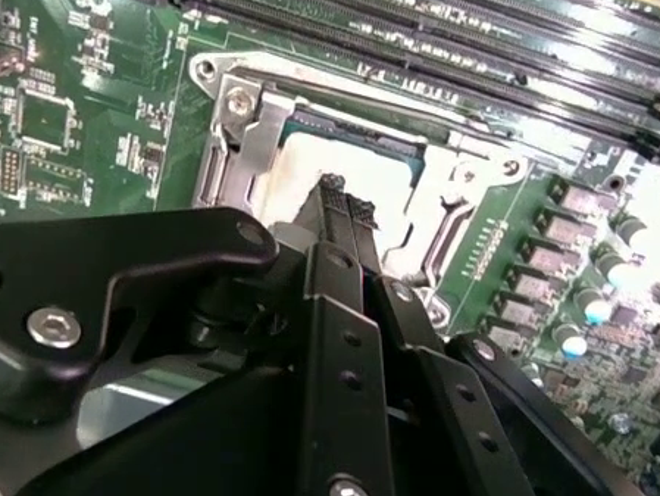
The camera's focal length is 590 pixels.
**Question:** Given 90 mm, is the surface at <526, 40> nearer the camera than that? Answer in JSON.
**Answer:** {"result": false}

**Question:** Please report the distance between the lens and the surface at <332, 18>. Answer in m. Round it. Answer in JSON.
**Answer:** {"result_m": 0.16}

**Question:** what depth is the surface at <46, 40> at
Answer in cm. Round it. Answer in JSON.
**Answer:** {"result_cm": 16}

